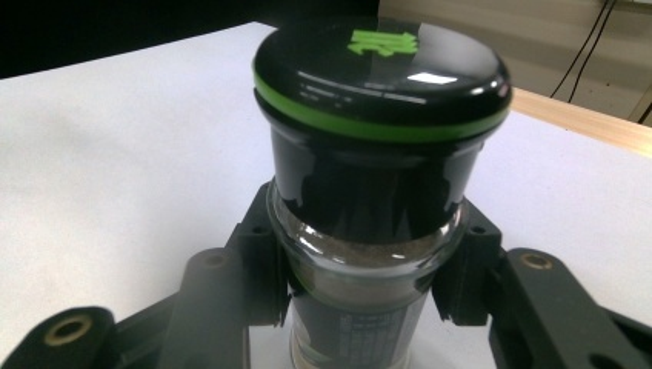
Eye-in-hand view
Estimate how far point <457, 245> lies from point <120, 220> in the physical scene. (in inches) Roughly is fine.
7 inches or so.

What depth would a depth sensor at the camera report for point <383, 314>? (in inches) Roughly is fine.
I'd say 3 inches.

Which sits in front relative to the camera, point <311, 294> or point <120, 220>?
Point <311, 294> is closer.

